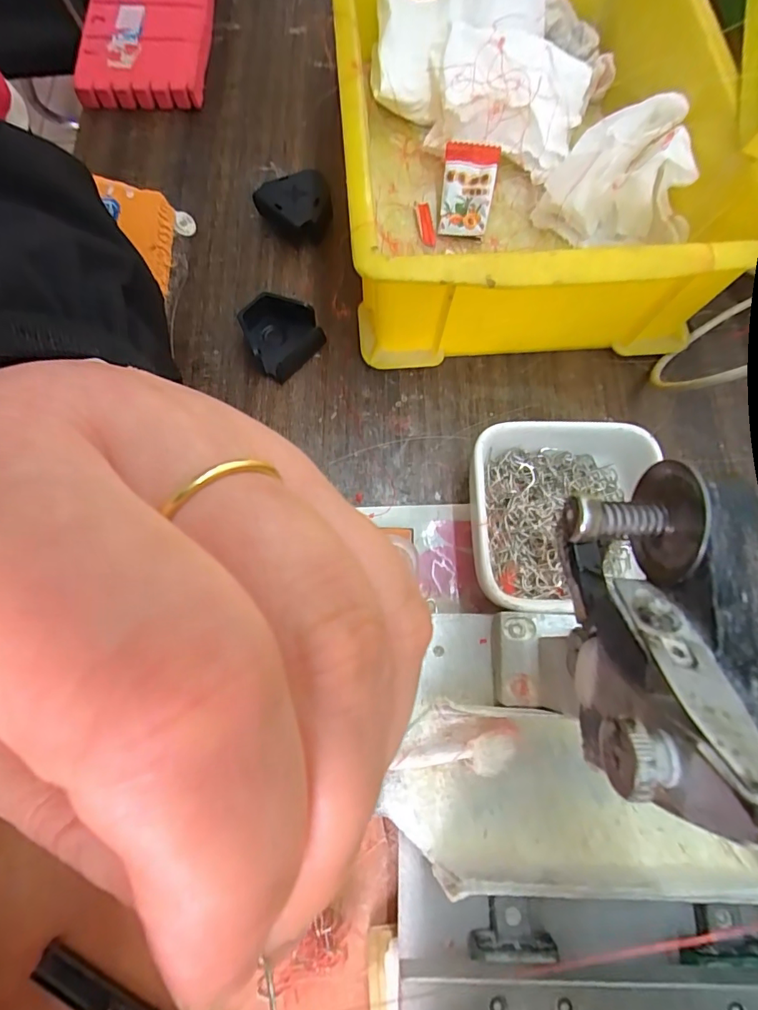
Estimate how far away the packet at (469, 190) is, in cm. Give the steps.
Edge pixels: (472, 143), (461, 238)
Actual size ≈ 5.3 cm
Apparent size = √((472 − 461)² + (238 − 143)²) = 96 px
Focal length ≈ 470 px
Distance from the camera = focal length × actual size / apparent size = 470 × 5.3 / 96 = 25.9 cm
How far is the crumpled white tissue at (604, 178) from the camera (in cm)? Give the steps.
Edge pixels: (548, 175), (699, 175)
Actual size ≈ 7.7 cm
Apparent size = 699 − 548 = 151 px
Distance from the camera = focal length × actual size / apparent size = 470 × 7.7 / 151 = 24.0 cm
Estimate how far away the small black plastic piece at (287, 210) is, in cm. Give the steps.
Edge pixels: (253, 202), (332, 202)
Actual size ≈ 4.4 cm
Apparent size = 332 − 253 = 79 px
Distance from the camera = focal length × actual size / apparent size = 470 × 4.4 / 79 = 26.2 cm
